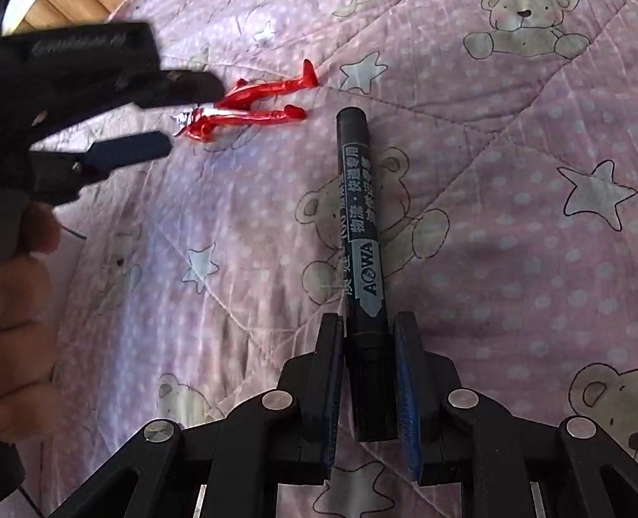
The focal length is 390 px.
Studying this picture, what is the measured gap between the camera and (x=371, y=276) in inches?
4.91

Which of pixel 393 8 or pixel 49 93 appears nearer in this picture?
pixel 49 93

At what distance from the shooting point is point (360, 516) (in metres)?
0.106

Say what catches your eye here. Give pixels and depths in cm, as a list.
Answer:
- black marker pen (359, 210): 13.6 cm
- quilt (620, 122): 10.2 cm

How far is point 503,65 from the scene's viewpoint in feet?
0.454

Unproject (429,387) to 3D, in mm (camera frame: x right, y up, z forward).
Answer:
(25, -30, 83)

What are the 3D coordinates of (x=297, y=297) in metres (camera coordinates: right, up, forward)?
(-0.008, -0.015, 0.151)

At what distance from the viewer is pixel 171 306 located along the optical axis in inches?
7.53

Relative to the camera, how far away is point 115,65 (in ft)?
0.364

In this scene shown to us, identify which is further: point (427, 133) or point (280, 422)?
point (427, 133)

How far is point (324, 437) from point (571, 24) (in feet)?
0.622

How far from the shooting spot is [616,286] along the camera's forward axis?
0.090 meters

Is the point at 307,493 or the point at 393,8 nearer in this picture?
the point at 307,493

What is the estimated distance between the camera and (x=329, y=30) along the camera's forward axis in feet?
0.703

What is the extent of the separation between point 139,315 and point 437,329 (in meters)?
0.166

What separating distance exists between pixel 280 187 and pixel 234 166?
0.137 ft

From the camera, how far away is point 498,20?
0.148 m

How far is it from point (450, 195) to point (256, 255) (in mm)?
87
